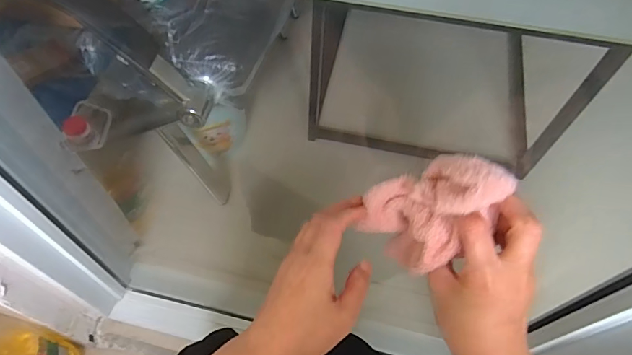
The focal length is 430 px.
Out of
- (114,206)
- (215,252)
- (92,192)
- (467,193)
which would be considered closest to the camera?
(467,193)

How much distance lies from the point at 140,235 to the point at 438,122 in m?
0.921

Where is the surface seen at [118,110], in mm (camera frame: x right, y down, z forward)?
(-478, -161, 1026)

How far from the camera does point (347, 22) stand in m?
1.366

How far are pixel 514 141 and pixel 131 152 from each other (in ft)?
3.318

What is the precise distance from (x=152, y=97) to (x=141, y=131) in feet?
0.280

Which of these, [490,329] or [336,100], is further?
[336,100]

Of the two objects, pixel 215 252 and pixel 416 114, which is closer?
pixel 215 252

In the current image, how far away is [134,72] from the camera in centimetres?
79.6

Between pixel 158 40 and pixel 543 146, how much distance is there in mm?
850

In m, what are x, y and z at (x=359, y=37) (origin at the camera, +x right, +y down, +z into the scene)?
(0.136, -0.442, 1.371)

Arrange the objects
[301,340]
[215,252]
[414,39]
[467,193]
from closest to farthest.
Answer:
[467,193] → [301,340] → [215,252] → [414,39]

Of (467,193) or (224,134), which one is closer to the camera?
(467,193)

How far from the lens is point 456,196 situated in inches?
10.99

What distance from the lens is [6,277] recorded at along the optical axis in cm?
60.5

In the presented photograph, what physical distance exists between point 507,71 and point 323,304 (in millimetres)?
1153

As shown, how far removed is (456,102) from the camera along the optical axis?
1317 millimetres

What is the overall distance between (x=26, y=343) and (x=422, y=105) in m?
1.197

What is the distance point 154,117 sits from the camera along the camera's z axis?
0.864 meters

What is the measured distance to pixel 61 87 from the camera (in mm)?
1046

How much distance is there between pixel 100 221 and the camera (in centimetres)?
80.5

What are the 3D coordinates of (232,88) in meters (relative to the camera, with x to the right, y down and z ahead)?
(-0.152, -0.161, 0.774)

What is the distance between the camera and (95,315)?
85.9 centimetres
